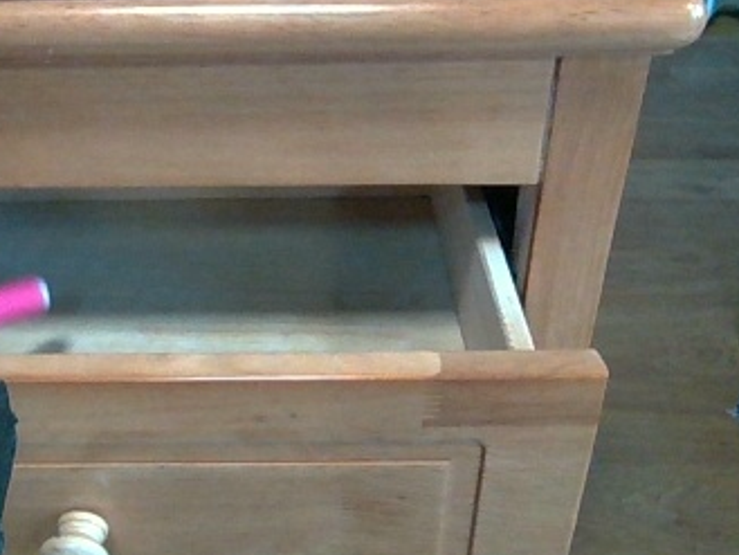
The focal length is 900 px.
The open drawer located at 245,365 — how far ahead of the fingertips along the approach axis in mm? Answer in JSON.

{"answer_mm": 162}

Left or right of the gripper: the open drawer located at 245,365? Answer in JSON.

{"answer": "left"}

